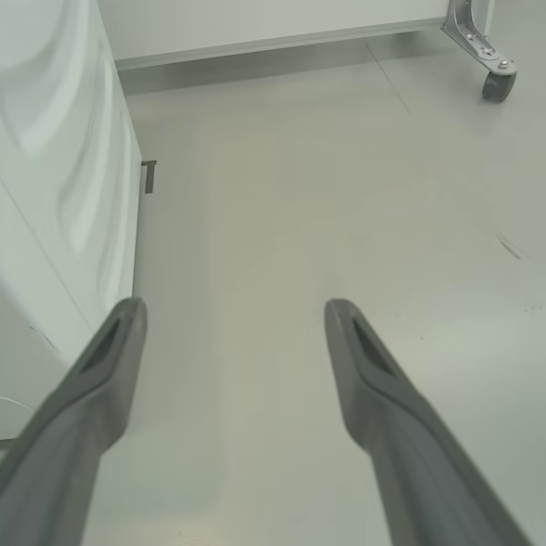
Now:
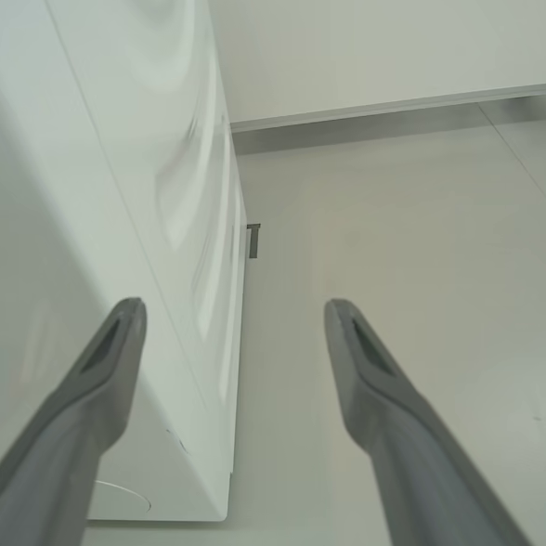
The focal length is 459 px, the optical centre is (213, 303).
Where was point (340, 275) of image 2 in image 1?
[232, 205]
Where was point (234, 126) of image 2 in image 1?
[126, 61]
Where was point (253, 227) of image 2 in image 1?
[148, 163]
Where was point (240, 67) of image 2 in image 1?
out of view
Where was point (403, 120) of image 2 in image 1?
[297, 56]
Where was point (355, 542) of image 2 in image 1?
[239, 436]
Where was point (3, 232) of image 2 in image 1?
out of view
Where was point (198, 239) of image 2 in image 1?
[67, 157]
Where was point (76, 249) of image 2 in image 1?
out of view
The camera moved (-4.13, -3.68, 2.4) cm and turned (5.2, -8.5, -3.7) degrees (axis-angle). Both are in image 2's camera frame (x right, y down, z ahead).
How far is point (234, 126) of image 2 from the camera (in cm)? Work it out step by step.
Match in image 1: (126, 61)
Lens distortion: small
Without the rotation = (126, 61) rotated by (-5.2, 8.5, 3.7) degrees = (211, 112)
Shift in x = 211 - 234 = -23 px
Pixels from centre = 211 - 213 = -2 px
Depth = (focal length × move right - pixels from centre × move ahead) / shift = (459 × (-4.13) - (-2) × 2.4) / (-23) = (-1895.67 - (-4.8)) / (-23) = -1890.87 / (-23) = 82.2 cm
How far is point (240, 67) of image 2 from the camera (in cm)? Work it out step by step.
Match in image 1: out of view, so can't triangulate
Depth ≈ 75.8 cm
